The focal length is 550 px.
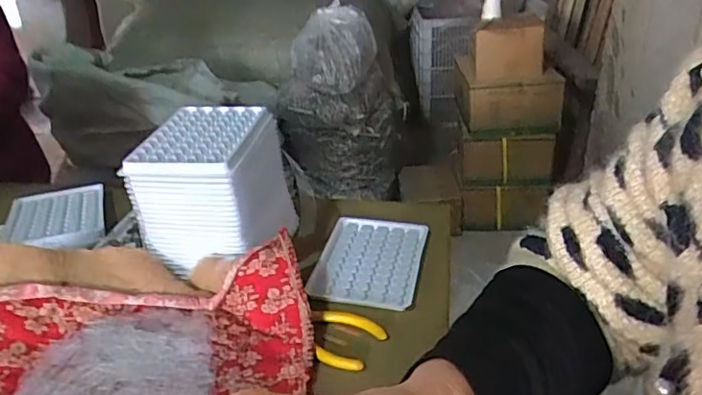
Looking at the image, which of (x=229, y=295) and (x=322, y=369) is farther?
(x=229, y=295)

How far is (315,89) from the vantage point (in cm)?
173.0

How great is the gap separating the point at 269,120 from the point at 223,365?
0.734ft

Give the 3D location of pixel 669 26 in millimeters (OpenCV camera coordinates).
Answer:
(671, -360, 1155)

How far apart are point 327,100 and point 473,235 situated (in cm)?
66.1

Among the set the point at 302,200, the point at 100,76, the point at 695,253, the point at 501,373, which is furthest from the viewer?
the point at 100,76

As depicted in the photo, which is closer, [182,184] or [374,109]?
[182,184]

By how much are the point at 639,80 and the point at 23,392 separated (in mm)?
1308

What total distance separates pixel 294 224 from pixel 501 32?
1.368m

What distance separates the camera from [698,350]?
0.209 m

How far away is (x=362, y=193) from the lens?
183.6 centimetres

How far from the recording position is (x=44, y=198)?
0.650 meters

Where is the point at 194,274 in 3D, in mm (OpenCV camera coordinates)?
(-135, 66, 477)

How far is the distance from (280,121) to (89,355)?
1448 millimetres

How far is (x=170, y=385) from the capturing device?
1.278 feet

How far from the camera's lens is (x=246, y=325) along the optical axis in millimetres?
447

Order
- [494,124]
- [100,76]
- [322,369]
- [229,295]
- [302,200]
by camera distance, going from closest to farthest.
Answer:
[322,369] < [229,295] < [302,200] < [100,76] < [494,124]

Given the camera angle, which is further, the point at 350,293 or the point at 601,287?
the point at 350,293

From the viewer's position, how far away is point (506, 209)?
6.317 ft

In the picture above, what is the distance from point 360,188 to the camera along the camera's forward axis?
6.041ft

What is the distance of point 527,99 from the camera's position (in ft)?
5.604

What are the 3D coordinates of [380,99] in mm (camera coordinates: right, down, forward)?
(102, -337, 1890)

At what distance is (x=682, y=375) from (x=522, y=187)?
5.751 ft
